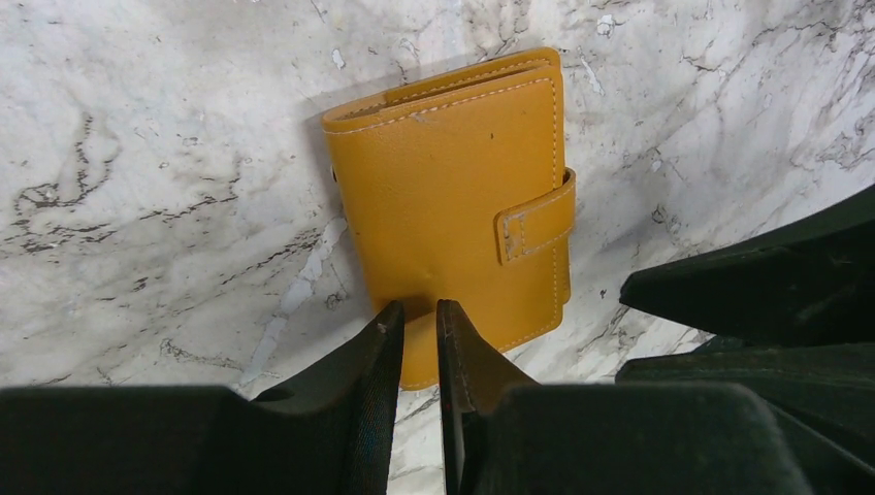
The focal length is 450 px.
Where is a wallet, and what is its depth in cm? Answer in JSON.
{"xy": [454, 175], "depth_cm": 13.2}
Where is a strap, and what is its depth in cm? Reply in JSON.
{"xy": [532, 224], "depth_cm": 15.2}
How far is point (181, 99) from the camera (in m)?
0.106
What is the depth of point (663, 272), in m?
0.177
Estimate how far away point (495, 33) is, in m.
0.139
